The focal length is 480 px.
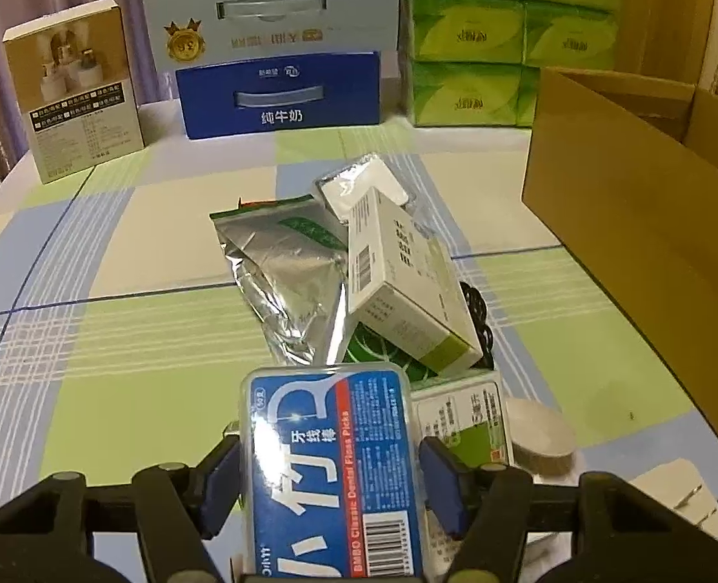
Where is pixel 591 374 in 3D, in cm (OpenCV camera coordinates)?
(14.2, 4.8, 26.4)

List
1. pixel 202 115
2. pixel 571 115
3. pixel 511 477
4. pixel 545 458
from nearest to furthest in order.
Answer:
pixel 511 477 → pixel 545 458 → pixel 571 115 → pixel 202 115

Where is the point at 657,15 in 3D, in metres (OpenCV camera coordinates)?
(0.572, -0.538, 0.676)

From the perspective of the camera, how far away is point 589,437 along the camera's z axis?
230 mm

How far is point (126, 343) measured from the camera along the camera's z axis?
282 millimetres

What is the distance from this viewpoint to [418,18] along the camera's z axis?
1.491ft

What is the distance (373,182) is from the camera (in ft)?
1.179

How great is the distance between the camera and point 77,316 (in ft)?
0.989

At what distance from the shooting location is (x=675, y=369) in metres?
0.256

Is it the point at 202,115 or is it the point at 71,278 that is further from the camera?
the point at 202,115

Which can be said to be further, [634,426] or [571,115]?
[571,115]

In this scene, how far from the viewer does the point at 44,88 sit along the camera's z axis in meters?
0.396

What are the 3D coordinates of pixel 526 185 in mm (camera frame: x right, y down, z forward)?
(147, -94, 399)

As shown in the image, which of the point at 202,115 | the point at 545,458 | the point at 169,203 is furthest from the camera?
the point at 202,115

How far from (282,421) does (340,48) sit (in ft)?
1.507

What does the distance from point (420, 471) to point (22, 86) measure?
521mm

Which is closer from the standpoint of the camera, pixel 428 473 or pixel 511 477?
pixel 511 477

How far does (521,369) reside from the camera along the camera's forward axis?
0.269m

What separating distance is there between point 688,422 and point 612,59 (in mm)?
462

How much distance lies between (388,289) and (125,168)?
1.295 ft

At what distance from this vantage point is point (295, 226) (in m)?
0.298

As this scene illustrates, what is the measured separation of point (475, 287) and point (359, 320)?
0.129 m

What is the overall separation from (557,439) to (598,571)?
16.7 centimetres
